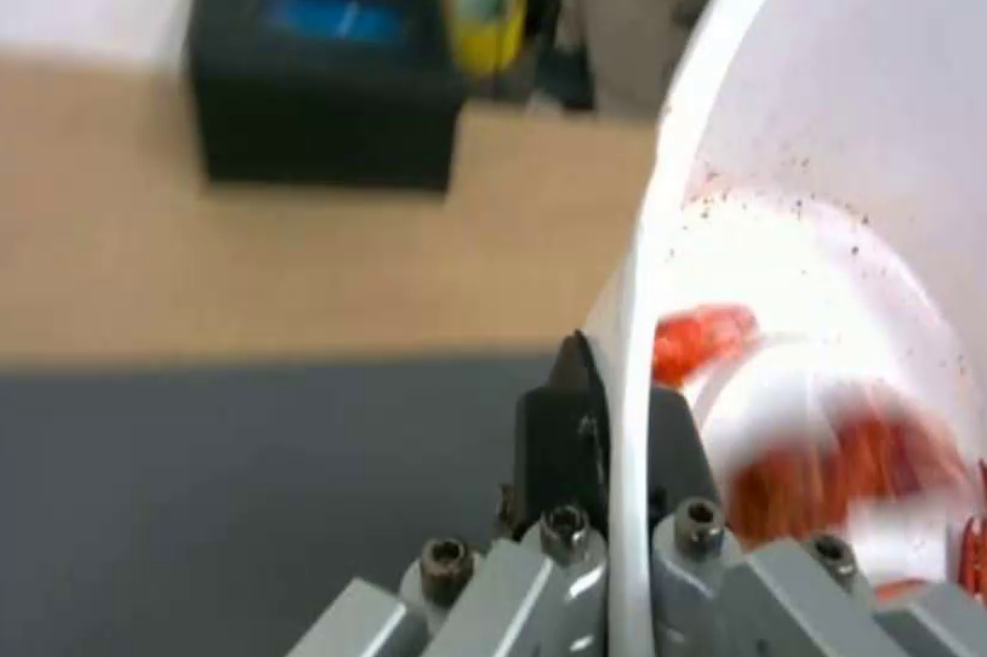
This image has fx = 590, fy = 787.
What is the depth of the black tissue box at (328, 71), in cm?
42.6
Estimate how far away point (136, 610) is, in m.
0.318
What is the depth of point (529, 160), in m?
0.584
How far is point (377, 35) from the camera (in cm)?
46.6
